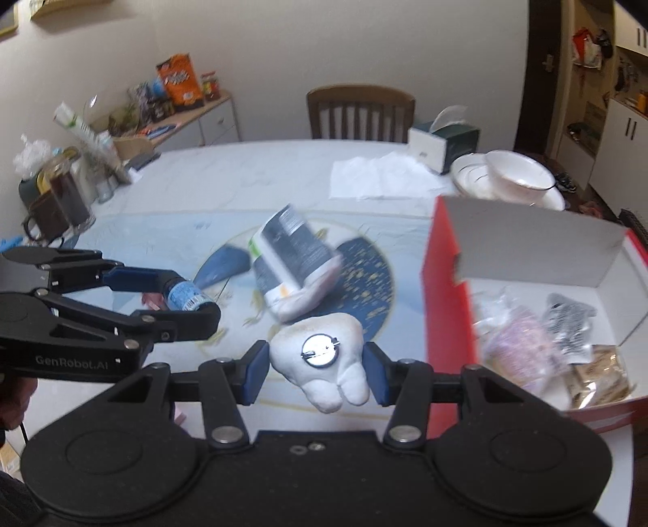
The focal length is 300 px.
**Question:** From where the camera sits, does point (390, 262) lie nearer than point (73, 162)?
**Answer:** Yes

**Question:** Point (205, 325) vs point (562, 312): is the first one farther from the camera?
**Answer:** No

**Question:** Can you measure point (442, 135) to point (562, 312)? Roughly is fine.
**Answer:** 36 cm

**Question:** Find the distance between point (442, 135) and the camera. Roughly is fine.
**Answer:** 46 cm

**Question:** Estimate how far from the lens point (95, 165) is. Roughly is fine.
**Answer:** 54 cm

